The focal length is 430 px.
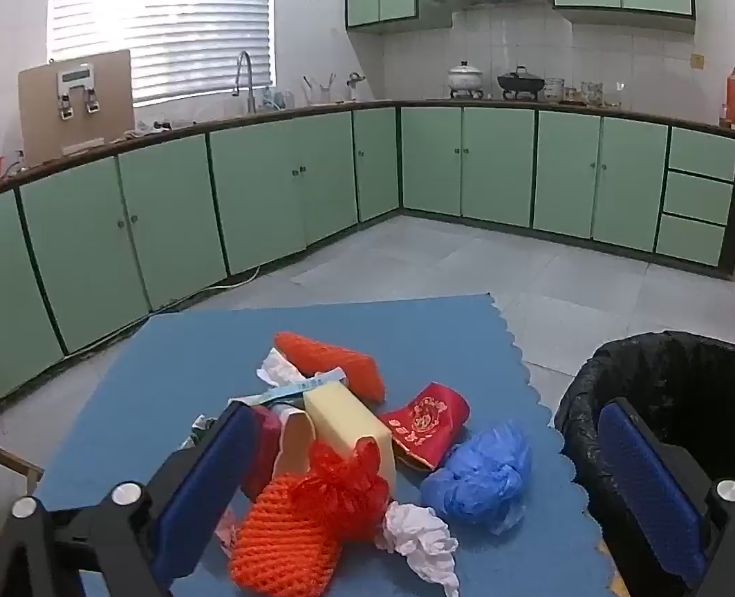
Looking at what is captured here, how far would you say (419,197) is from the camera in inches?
105.54

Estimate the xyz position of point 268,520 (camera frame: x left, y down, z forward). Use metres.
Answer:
(0.078, 0.164, 0.279)

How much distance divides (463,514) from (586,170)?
2.091m

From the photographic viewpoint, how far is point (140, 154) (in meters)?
1.440

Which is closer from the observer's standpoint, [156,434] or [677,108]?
[156,434]

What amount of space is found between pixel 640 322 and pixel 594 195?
0.839 metres

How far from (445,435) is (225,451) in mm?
292

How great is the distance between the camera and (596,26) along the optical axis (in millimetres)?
1889

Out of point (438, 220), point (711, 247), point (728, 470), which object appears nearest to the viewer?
point (728, 470)

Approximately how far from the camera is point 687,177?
1.536 meters

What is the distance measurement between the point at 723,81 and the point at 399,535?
2.705 meters

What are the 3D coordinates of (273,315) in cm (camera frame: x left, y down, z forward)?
(14.6, 2.7, 64.3)

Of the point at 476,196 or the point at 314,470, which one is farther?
the point at 476,196

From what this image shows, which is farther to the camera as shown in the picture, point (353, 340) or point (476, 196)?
point (476, 196)

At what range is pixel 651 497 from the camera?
0.071 metres

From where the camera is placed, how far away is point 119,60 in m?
1.381

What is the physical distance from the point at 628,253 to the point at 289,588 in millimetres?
2243

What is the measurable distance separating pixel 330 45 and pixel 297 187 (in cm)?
126.6

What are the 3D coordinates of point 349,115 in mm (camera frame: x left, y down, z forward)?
(123, -1021, 2218)

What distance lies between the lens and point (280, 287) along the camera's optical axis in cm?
193.0

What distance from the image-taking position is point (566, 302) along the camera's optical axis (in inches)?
62.54

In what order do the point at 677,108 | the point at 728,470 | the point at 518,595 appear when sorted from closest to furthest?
1. the point at 518,595
2. the point at 728,470
3. the point at 677,108

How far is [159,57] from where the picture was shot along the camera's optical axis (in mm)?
1769
